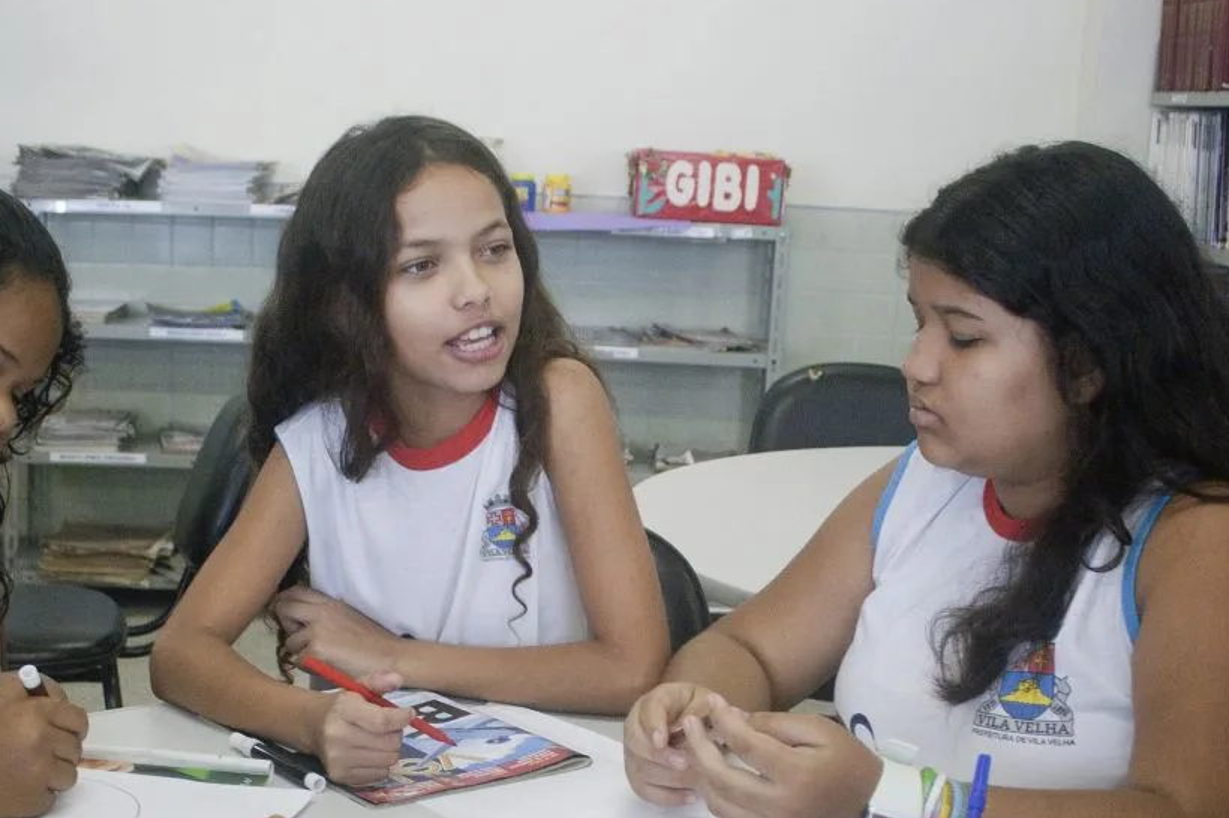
line length the spot at pixel (399, 433) to the comic book on table @ (463, 755) (cm) ... 38
depth of the comic book on table @ (463, 755) (cm) ... 144
the red marker @ (370, 695) camera depth (cm) ... 156
